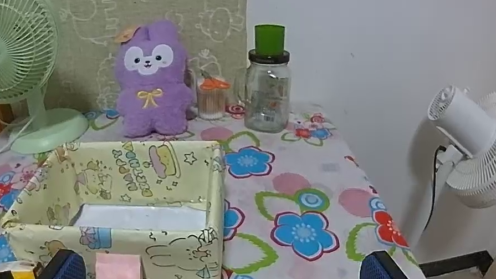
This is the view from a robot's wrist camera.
If y counts upward from the bottom of the image, does max(y of the purple plush toy, y of the green fan at column 1, row 33) equal the y of the purple plush toy?
no
If the image were displayed upside down on a monitor, which of the green fan at column 1, row 33 or the white fan at column 494, row 136 would a viewer see further down the screen?
the green fan
If you number the objects in this photo along a horizontal line so that the purple plush toy gets a larger number than the green fan at column 1, row 33, do you start counting from the left or right?
left
Which way would a fan aimed from the white fan at column 494, row 136 at the purple plush toy push the air, right or left as seen by the camera?
left
For someone standing in front of the camera and facing it, is the white fan at column 494, row 136 to their left or right?
left
